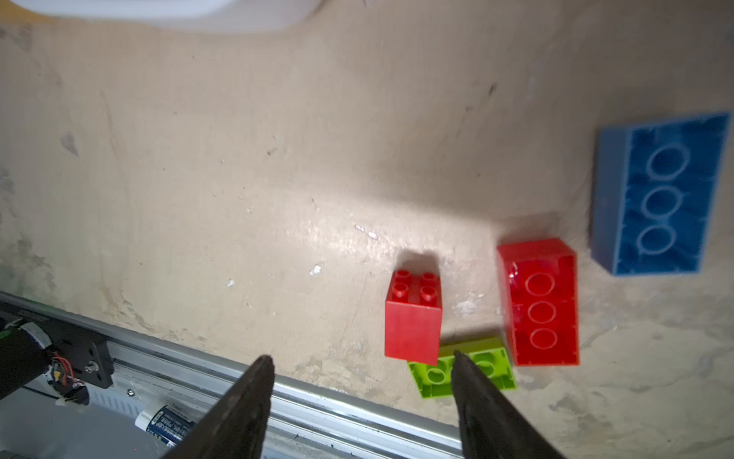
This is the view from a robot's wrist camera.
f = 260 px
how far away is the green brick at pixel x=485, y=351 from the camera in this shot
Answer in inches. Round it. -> 6 inches
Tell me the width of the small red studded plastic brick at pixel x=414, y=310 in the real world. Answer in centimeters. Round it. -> 3 centimeters
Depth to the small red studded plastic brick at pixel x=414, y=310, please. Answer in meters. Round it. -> 0.14 meters
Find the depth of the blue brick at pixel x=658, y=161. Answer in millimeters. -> 109 millimeters
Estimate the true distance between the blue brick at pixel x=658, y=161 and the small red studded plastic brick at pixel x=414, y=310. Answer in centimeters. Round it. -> 12 centimeters
